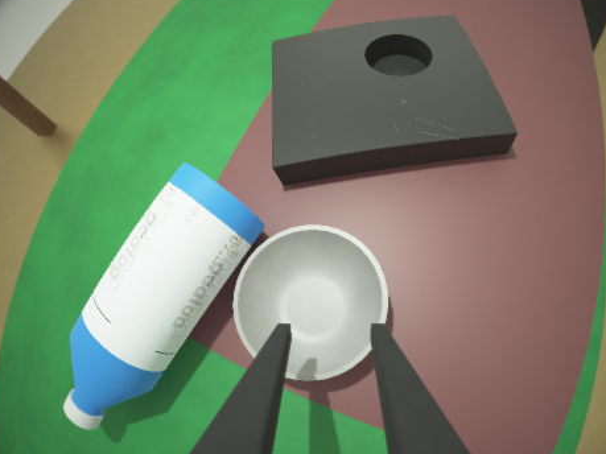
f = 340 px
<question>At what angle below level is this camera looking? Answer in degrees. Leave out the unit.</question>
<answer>65</answer>
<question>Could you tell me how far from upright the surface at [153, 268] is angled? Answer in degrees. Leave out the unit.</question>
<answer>66</answer>
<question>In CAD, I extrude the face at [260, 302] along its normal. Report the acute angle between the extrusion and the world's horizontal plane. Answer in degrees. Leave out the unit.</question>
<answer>41</answer>
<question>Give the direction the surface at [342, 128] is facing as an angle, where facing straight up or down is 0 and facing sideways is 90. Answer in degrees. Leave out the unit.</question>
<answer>0</answer>
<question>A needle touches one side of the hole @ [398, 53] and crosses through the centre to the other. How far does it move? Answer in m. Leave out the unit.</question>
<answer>0.05</answer>
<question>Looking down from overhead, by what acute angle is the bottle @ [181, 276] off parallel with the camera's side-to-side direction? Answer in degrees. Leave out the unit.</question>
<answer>53</answer>
